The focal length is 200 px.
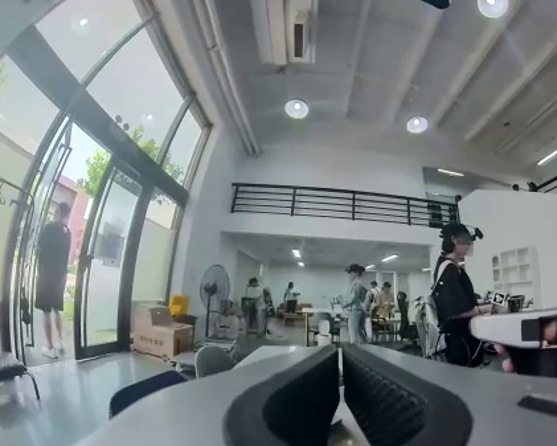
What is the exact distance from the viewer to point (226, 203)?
497.9 centimetres

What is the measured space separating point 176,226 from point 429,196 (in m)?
6.61

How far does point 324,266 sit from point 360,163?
393.2 cm

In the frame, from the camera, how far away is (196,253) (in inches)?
151.71

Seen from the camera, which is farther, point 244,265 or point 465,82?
point 244,265

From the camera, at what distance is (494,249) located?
7.956ft

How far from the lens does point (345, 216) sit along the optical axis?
4522mm

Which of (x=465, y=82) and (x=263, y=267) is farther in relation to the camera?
(x=263, y=267)

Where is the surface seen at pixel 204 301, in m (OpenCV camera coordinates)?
(-1.254, 1.238, 3.173)

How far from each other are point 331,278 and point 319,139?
472.5 centimetres

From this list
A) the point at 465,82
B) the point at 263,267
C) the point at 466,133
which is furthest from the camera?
the point at 263,267

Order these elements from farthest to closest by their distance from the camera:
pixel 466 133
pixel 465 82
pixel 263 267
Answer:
pixel 263 267
pixel 466 133
pixel 465 82

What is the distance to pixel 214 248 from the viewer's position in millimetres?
4524

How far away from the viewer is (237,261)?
577.2 centimetres

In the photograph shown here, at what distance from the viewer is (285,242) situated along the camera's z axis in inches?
210.54

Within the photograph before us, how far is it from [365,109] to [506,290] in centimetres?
552.8

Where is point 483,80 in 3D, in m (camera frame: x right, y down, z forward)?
(4.599, -3.794, 2.658)

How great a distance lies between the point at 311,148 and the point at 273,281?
4765 mm

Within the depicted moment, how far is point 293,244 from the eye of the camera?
5453mm

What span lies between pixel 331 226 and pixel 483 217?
11.539 feet

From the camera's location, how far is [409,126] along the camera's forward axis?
371.2 centimetres

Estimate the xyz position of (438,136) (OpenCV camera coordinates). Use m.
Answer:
(4.755, -2.883, 4.677)

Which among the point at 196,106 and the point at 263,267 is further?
the point at 263,267
